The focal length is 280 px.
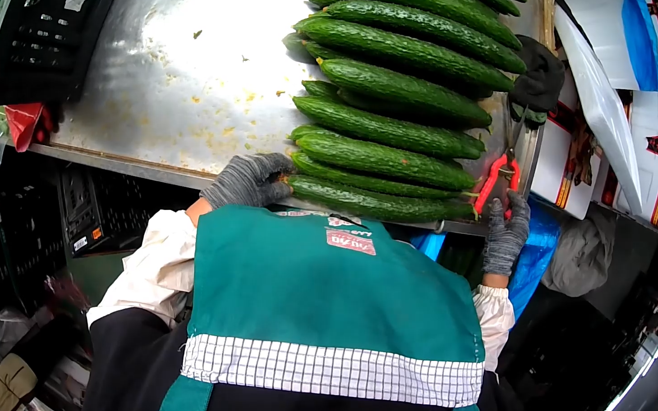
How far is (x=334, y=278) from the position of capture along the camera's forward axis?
0.657 ft

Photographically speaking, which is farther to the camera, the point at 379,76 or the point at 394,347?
the point at 379,76

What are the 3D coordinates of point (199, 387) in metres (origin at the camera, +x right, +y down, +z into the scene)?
(-0.076, 0.116, 0.131)

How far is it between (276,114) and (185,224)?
0.199 meters

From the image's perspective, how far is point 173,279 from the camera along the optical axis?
0.271 meters

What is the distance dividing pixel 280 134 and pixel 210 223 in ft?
0.652

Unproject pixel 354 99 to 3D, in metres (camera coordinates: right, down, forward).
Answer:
(0.034, -0.131, 0.327)

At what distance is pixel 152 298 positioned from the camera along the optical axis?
262 mm

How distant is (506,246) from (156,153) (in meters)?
0.562

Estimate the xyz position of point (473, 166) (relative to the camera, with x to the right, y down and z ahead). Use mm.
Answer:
(253, -62, 433)

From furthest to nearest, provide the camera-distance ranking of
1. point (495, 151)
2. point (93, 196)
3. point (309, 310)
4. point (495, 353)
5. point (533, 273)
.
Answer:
point (533, 273)
point (93, 196)
point (495, 151)
point (495, 353)
point (309, 310)

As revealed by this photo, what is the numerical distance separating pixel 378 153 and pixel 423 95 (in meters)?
0.091

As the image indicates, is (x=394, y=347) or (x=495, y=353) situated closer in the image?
(x=394, y=347)

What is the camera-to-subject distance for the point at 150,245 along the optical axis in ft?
0.869

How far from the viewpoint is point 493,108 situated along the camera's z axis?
0.410 meters

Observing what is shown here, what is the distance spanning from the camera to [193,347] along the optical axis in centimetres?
15.5

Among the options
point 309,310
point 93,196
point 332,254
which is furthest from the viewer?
point 93,196

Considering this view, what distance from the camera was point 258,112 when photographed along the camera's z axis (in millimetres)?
372

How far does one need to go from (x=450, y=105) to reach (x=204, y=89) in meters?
0.345

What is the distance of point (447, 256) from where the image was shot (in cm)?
67.9

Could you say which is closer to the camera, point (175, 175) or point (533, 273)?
point (175, 175)

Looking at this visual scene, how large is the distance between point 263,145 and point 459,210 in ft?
1.055

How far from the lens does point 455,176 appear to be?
37.1cm
